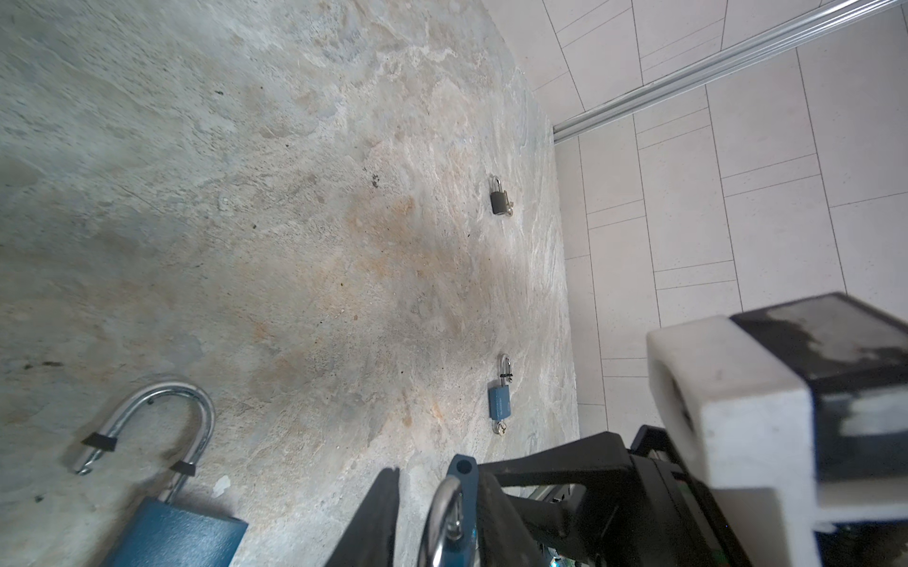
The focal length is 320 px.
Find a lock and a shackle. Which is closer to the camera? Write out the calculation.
Lock: at (502, 207), depth ≈ 45.5 cm
Shackle: at (99, 443), depth ≈ 12.1 cm
Depths: 12.1 < 45.5
Closer: shackle
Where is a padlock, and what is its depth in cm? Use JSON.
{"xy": [171, 536], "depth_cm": 12.8}
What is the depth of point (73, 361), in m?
0.122
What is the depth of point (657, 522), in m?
0.114
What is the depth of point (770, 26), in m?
0.593
